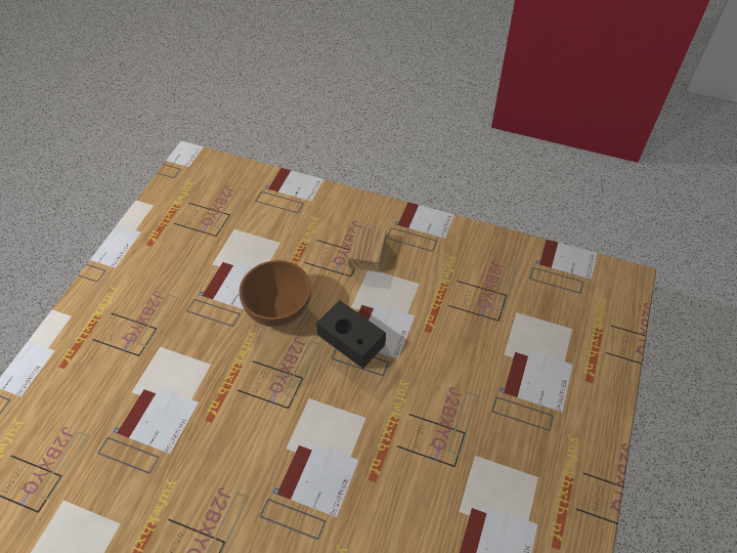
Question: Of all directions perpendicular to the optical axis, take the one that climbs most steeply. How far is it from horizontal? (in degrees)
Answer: 36°

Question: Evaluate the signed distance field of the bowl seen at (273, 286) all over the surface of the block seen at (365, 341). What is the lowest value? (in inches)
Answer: 0.9in

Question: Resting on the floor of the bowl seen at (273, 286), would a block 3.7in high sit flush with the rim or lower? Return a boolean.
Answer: false

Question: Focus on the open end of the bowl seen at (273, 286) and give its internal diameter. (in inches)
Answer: 3.5in

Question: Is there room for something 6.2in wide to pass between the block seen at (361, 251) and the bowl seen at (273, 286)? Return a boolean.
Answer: false

